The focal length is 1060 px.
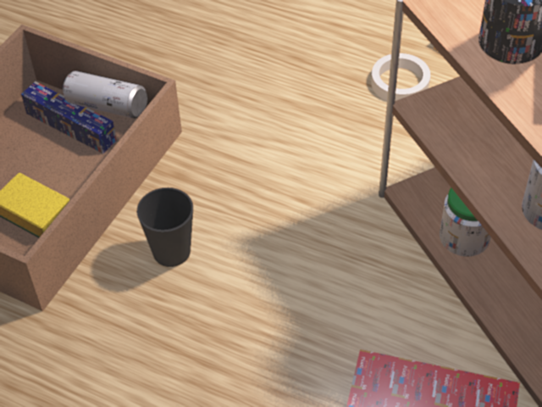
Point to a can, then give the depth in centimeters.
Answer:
(105,94), 167.3 centimeters

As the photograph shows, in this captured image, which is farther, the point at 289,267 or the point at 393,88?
the point at 289,267

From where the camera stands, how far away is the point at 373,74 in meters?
1.809

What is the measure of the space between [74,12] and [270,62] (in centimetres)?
39.3

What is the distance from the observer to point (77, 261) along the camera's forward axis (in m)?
1.590

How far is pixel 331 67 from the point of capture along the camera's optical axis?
1857 millimetres

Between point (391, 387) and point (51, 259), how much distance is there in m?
0.514

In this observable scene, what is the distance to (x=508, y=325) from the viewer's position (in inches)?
58.84

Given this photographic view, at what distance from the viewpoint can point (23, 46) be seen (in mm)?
1776

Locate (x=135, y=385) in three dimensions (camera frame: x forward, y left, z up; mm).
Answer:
(1466, 188, -252)

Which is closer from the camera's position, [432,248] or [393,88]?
[393,88]

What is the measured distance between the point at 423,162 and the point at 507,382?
1.387ft

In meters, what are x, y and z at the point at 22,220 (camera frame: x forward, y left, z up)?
(1.616, 0.381, -0.027)

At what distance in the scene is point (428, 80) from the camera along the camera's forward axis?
179.6 cm

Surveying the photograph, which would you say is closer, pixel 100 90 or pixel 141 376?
pixel 141 376

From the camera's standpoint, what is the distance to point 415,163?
5.617ft

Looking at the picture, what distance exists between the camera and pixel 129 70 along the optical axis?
169.7cm

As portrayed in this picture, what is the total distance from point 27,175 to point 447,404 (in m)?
0.765
